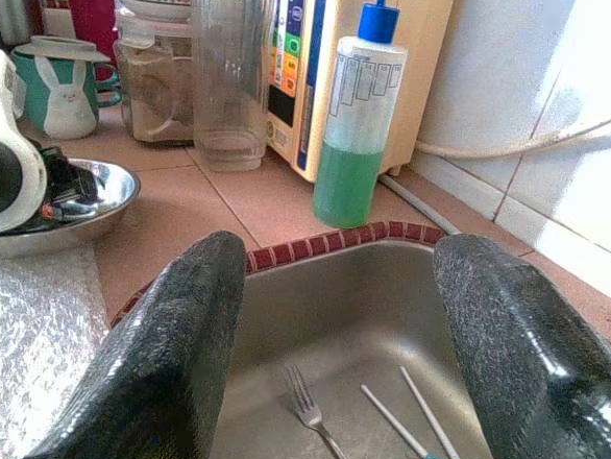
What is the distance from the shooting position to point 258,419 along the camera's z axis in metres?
0.41

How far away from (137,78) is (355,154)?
0.27 metres

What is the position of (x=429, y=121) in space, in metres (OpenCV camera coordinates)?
(0.156, -0.136, 0.525)

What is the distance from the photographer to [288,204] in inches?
17.77

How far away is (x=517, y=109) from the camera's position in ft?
1.40

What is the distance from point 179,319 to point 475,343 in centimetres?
5.4

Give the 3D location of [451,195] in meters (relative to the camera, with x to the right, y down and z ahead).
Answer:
(0.182, -0.042, 0.517)

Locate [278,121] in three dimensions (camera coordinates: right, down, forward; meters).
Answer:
(-0.030, -0.124, 0.479)

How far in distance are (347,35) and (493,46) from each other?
174mm

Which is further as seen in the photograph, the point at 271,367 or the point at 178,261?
the point at 271,367

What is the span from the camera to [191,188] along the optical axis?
1.504 ft

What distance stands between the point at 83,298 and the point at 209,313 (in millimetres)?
245

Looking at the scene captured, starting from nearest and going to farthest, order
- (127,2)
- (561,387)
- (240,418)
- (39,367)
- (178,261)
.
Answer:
(561,387) < (178,261) < (39,367) < (240,418) < (127,2)

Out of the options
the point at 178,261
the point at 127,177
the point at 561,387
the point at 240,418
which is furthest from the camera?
the point at 240,418

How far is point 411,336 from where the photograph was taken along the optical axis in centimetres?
47.5

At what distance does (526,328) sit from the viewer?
64 mm

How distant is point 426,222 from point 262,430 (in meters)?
0.27

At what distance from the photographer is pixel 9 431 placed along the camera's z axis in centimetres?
20.0

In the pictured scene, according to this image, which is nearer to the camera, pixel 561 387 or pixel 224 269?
pixel 561 387

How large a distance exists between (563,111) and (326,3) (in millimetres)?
242

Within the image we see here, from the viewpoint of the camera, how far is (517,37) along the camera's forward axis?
41.3 cm

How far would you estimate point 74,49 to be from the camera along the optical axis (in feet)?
1.53

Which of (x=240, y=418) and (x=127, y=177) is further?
(x=240, y=418)
